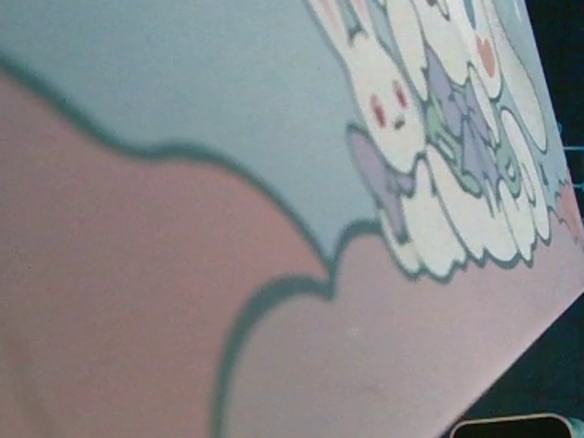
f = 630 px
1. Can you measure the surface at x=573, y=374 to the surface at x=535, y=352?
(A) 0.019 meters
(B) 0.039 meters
B
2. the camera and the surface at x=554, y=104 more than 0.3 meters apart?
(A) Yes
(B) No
A
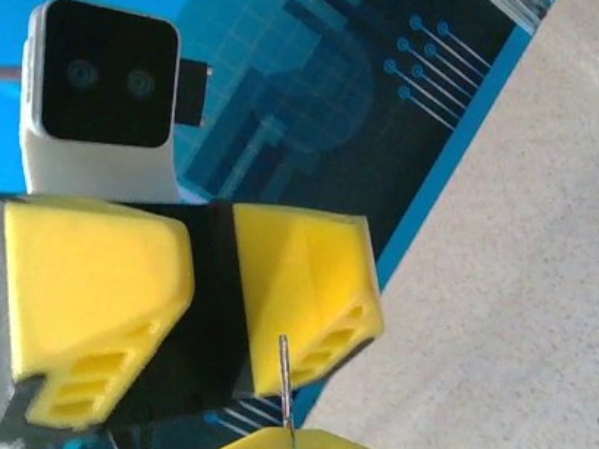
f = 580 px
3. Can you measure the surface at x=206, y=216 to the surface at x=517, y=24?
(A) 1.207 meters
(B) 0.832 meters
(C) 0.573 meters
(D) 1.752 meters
B
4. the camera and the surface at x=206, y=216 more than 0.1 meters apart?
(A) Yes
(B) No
A
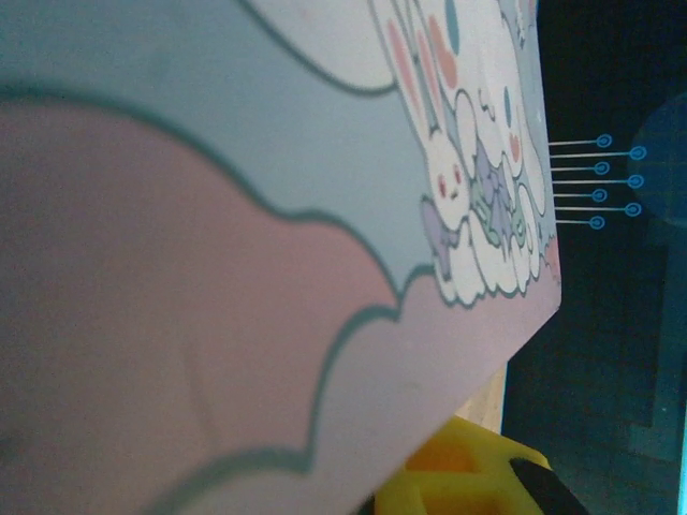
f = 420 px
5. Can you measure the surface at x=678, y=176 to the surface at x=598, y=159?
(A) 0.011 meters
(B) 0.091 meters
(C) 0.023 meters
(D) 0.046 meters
B
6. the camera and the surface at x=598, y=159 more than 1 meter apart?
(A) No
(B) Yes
A
